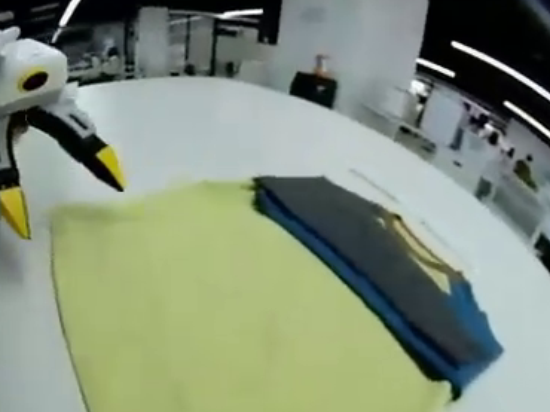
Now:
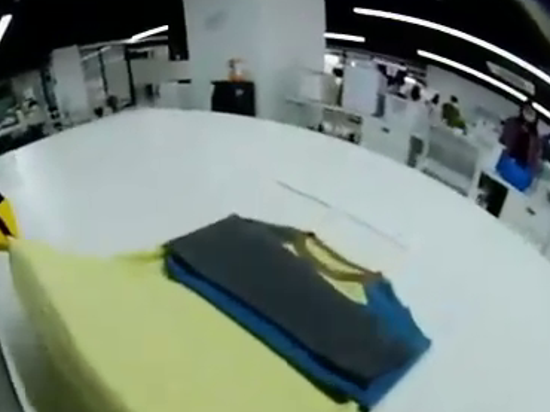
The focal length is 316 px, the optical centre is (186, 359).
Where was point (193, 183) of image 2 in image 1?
[260, 142]
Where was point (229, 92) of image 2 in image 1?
[310, 86]
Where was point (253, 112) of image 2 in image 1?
[332, 108]
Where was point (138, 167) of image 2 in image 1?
[204, 117]
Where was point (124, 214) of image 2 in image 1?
[177, 150]
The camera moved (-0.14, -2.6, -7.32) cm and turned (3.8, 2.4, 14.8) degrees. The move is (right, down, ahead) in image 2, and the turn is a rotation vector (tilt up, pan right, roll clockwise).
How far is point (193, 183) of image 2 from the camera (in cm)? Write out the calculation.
Match in image 1: (260, 142)
Lens distortion: too large to triangulate
Depth by eye ≈ 56.1 cm
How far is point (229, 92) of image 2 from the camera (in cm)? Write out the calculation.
Match in image 1: (310, 86)
Lens distortion: too large to triangulate
Depth by eye ≈ 198.1 cm
